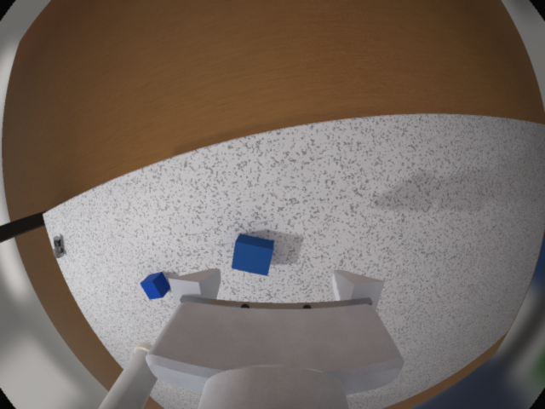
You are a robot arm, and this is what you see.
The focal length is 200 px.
Up or down in image to aim the gripper at the block at x=155, y=285 ... Down
viewer distance to the block at x=252, y=254 ... 24 centimeters
the block at x=155, y=285 sideways distance from gripper ... Left by 18 centimeters
the block at x=252, y=254 side relative to gripper (left/right) ... Left
the point at x=306, y=265 L/R of the jaws ... Right
in-plane offset from the gripper axis to the point at x=482, y=144 ... Right by 39 centimeters / up by 15 centimeters
end effector tip to the point at x=157, y=208 distance ... 21 centimeters
